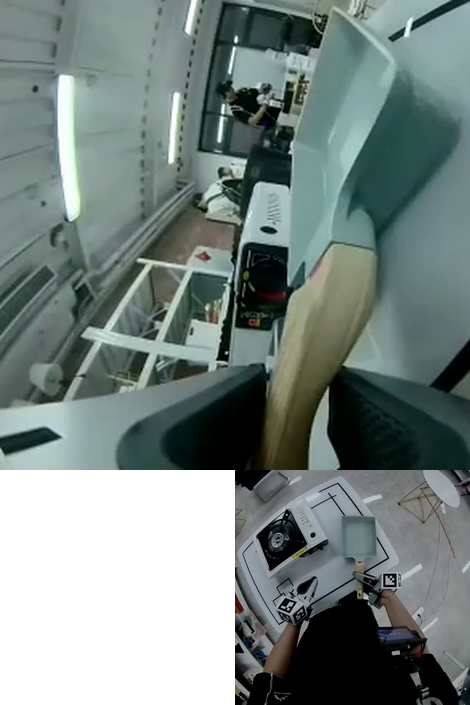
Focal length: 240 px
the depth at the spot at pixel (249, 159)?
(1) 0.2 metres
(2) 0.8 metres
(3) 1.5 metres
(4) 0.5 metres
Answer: 3
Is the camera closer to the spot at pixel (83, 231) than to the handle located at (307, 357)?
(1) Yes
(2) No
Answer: 2
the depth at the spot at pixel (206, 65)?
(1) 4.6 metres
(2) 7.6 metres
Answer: 1
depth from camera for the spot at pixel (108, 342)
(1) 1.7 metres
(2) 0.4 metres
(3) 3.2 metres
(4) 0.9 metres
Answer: 1
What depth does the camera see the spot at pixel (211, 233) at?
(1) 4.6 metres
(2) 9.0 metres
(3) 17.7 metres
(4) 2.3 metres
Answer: 1
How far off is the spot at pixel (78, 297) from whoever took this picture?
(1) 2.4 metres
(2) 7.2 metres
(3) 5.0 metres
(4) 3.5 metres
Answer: 1
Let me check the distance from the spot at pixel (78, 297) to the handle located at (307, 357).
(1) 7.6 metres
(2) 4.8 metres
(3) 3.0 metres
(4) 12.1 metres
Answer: 3
